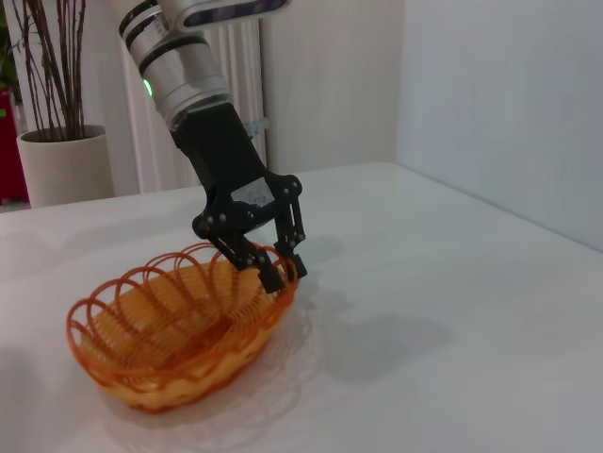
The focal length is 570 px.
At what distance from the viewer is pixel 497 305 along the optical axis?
451mm

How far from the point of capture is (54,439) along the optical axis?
32.5 centimetres

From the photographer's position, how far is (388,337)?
0.411 m

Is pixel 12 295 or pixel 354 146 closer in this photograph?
pixel 12 295

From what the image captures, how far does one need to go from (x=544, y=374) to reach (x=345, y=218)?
1.025 feet

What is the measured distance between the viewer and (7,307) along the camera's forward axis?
0.470 metres

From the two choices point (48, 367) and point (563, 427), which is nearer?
point (563, 427)

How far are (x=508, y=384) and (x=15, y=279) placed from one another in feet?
1.384

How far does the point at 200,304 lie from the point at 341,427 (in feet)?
0.532

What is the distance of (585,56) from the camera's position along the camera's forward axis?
1.743 ft

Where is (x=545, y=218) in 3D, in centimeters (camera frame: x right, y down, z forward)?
(25.1, -1.0, 60.9)

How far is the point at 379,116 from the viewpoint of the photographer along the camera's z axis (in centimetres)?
121.3

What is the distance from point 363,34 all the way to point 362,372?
98.8 cm

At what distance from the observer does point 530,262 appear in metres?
0.522

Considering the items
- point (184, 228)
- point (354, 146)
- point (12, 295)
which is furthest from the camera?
point (354, 146)

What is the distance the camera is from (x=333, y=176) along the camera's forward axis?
0.803 meters

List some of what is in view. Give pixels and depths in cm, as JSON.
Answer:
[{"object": "basket", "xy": [180, 326], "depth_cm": 42.1}]

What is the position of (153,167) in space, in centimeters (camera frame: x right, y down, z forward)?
(-48.9, -19.1, 180.9)
